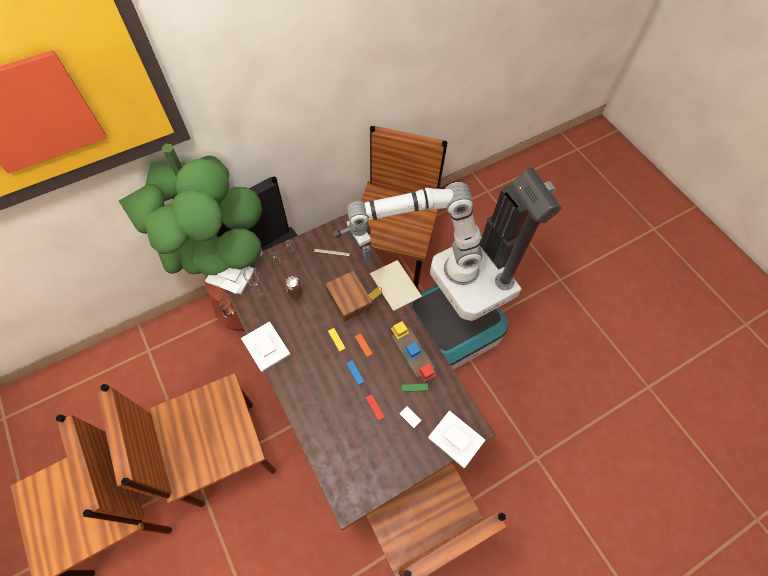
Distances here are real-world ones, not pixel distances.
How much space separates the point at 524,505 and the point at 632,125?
9.075ft

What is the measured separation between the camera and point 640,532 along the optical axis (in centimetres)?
263.1

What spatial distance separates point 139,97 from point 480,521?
1.97 m

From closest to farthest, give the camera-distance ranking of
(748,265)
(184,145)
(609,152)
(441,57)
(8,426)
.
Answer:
(184,145)
(441,57)
(8,426)
(748,265)
(609,152)

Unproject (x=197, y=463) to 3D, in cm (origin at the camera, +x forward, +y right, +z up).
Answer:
(231.5, -82.8, -77.9)

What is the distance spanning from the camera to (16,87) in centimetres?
161.7

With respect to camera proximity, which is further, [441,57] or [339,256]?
[441,57]

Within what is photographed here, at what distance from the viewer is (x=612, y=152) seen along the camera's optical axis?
381.1cm

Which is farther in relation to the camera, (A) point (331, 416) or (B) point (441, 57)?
(B) point (441, 57)

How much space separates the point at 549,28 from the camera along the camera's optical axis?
2879mm

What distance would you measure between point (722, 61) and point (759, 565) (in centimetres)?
271.4

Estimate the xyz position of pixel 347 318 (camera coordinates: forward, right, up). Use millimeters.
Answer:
(2295, -161, -134)

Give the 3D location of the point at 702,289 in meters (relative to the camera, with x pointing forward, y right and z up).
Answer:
(3.292, 2.009, -0.009)

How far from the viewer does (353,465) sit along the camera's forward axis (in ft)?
6.65

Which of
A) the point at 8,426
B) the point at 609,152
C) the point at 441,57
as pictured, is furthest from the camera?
the point at 609,152

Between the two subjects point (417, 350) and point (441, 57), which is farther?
point (441, 57)

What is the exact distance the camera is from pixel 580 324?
316.2 centimetres

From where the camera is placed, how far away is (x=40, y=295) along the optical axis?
252.4 cm

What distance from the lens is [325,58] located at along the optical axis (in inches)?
89.26

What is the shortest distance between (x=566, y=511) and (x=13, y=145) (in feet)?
9.41

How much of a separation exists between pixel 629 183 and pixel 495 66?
56.83 inches

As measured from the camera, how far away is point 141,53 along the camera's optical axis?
1761 millimetres

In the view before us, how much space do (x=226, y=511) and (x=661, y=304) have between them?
2.79m
